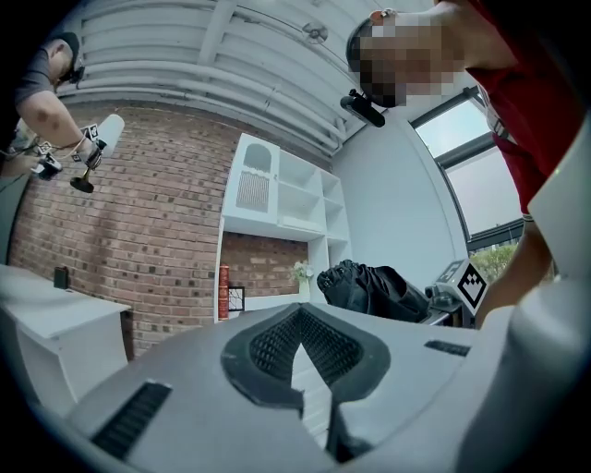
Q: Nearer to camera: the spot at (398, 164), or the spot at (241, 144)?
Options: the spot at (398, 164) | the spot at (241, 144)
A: the spot at (241, 144)
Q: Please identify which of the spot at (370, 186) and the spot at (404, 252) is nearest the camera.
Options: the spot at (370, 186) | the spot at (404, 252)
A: the spot at (404, 252)
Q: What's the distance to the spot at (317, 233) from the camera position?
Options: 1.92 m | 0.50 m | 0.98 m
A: 0.98 m
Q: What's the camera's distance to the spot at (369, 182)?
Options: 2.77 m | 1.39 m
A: 1.39 m
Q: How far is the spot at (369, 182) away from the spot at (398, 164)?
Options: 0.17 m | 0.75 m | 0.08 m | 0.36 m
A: 0.36 m
